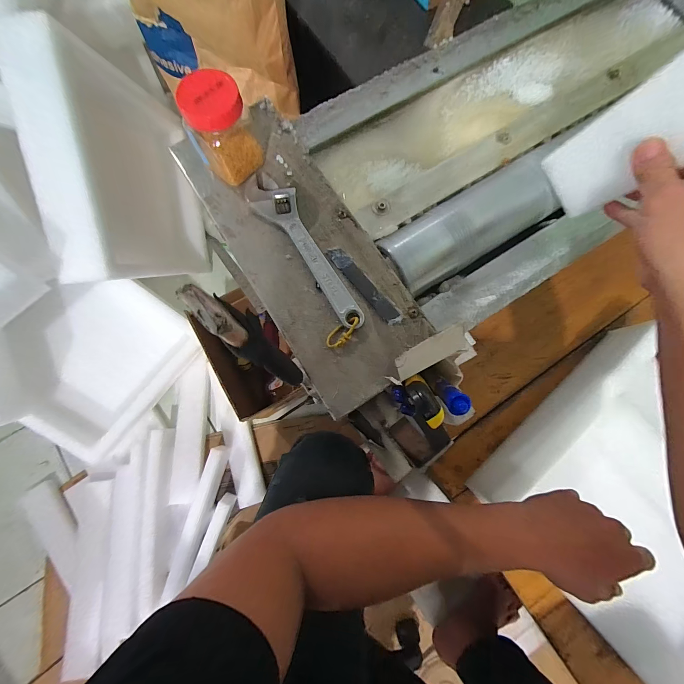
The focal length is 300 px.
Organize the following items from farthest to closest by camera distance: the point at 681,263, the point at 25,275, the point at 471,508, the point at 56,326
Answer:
the point at 56,326
the point at 25,275
the point at 471,508
the point at 681,263

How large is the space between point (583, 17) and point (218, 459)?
1.113 m

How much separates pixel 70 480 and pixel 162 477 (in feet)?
1.027

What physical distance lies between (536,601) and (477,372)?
0.394 meters

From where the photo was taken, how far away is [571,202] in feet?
1.055

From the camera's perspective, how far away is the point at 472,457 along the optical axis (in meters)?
0.558

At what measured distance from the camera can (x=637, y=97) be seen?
247 mm

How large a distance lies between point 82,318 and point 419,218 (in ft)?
3.121

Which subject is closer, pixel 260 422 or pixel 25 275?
pixel 25 275

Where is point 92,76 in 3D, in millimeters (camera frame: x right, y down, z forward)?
(-474, -503, 568)

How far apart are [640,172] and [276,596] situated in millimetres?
454

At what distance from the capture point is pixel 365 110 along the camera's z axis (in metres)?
0.396

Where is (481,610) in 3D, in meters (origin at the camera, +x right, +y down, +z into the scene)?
(0.313, 0.604, 0.675)

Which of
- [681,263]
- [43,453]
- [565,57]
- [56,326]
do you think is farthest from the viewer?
[43,453]

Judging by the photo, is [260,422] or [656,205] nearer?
[656,205]

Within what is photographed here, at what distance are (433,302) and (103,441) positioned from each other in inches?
34.91

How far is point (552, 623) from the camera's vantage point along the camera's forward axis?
1.653 ft

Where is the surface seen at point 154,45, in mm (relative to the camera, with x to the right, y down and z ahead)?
(-396, -626, 633)

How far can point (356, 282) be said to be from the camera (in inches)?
11.85

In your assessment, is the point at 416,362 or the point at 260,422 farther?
the point at 260,422

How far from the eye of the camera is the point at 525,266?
36.3 cm

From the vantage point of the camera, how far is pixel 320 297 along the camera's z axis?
0.299 m

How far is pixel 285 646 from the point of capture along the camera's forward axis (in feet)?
0.740
